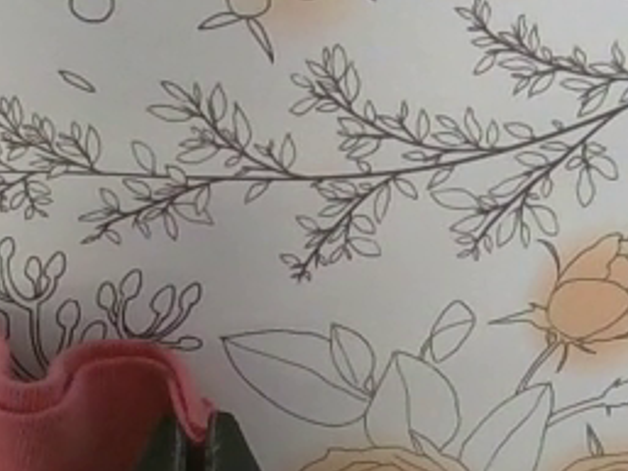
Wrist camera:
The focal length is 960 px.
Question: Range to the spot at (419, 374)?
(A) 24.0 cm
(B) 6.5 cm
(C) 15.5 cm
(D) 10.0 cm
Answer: C

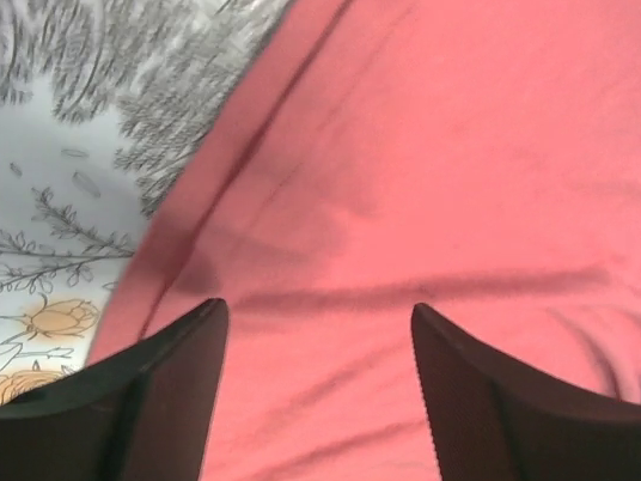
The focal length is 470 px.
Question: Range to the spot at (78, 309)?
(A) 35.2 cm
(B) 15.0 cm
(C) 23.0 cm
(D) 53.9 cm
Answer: B

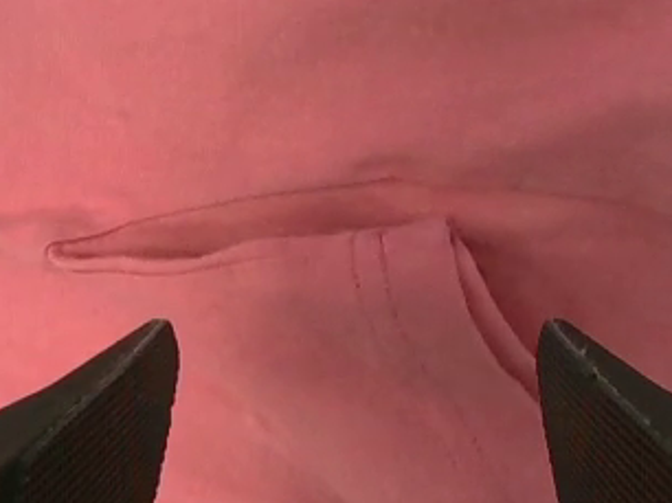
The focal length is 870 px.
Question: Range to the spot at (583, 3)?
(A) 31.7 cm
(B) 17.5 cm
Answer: B

